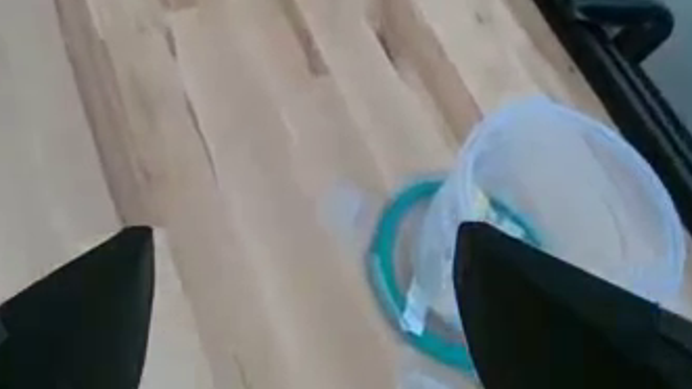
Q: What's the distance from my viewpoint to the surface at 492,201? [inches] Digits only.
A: 15.4
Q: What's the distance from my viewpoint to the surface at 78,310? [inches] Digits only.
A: 2.8
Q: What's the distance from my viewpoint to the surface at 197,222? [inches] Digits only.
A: 13.4
